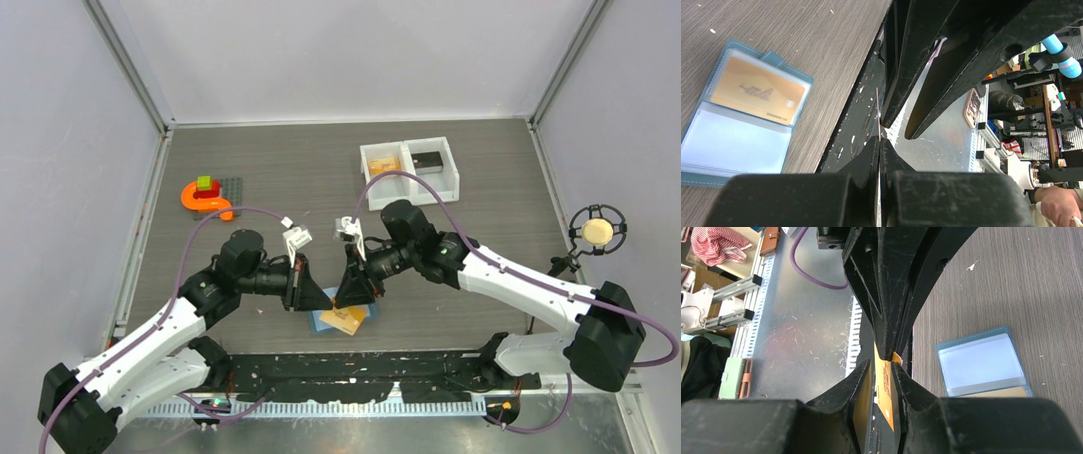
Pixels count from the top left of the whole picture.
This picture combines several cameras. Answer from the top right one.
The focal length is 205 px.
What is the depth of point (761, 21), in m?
0.272
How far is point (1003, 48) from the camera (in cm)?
9.3
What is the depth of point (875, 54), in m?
0.422
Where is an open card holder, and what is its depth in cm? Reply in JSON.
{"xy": [733, 142], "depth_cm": 21.9}
